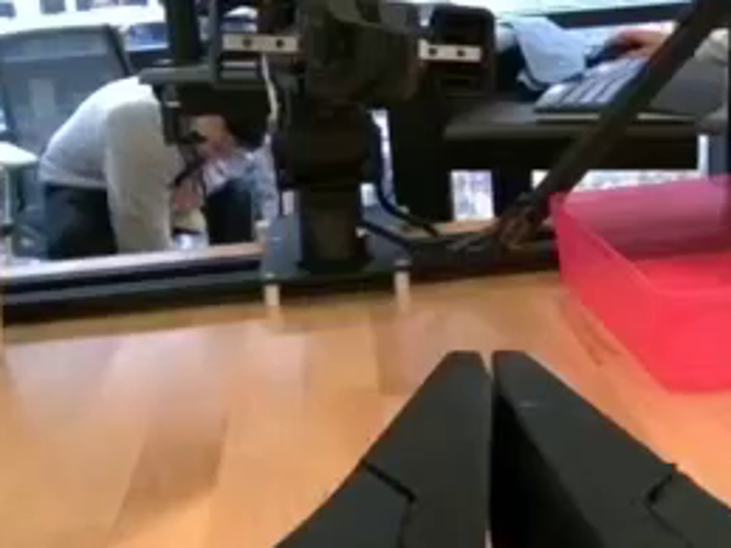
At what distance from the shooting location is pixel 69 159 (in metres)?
2.206

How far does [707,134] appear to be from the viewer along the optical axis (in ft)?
3.203

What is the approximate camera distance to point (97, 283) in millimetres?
792

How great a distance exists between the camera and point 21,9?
10.177ft

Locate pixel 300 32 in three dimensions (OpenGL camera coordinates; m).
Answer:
(-0.040, 0.151, -0.568)

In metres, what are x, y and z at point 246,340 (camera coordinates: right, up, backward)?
(-0.085, -0.047, -0.672)

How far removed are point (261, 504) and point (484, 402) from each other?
396mm

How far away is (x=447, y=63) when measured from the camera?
1.975 ft

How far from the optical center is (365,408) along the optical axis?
21.71 inches

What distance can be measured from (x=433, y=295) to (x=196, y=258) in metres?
0.219

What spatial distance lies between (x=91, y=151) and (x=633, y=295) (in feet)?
6.048

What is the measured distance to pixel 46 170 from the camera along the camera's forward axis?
2.233 meters

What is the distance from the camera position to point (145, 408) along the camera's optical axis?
1.901 feet

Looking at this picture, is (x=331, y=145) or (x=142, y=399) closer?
(x=142, y=399)

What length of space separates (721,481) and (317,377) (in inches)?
10.25

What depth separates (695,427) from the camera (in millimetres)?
487

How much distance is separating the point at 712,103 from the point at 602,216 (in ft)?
1.073

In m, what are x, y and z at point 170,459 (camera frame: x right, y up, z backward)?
(-0.106, -0.101, -0.514)
